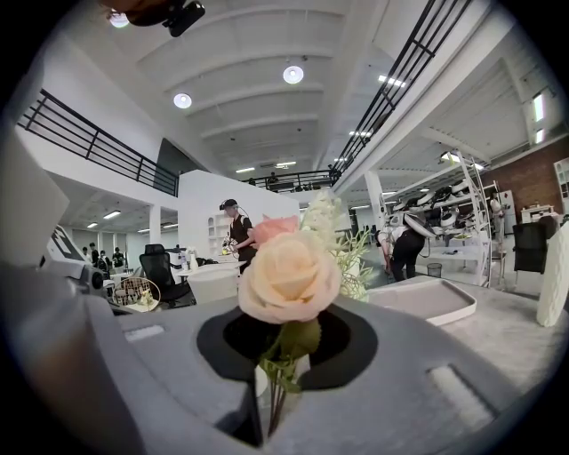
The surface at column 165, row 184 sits 3.75m from the camera.
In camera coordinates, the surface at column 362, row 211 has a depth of 7.00m.
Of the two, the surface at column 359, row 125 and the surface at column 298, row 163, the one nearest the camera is the surface at column 359, row 125.
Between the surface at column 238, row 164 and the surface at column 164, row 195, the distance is 5.42m.
